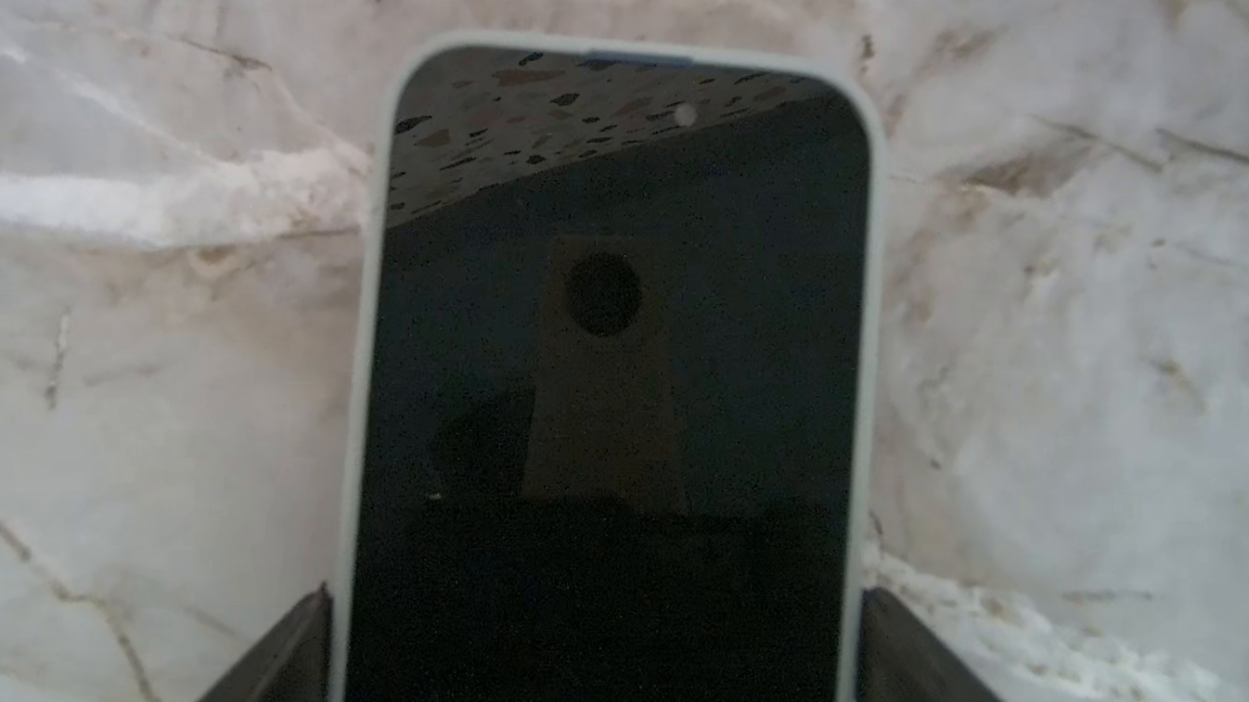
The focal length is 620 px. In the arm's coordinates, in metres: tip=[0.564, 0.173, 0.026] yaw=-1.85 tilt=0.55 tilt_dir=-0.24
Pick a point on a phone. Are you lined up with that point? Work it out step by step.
Phone: pixel (598, 585)
Going straight down, the gripper lands at: (593, 624)
Error right in the picture ≈ 0.001 m
Error up in the picture ≈ 0.008 m
Picture right, in the arm's axes = (cos(yaw), sin(yaw)) = (cos(-1.85), sin(-1.85)) = (-0.276, -0.961)
Picture up, in the arm's axes = (-sin(yaw), cos(yaw)) = (0.961, -0.276)
Move = error right · picture right + error up · picture up = 0.001 · (-0.276, -0.961) + 0.008 · (0.961, -0.276) = (0.007, -0.003) m
New position = tip + move = (0.564, 0.173) + (0.007, -0.003) = (0.571, 0.170) m
Length of the move = √(0.007² + (-0.003)²) = 0.008 m
Lined up (within 0.02 m)? 0.008 < 0.02, so yes
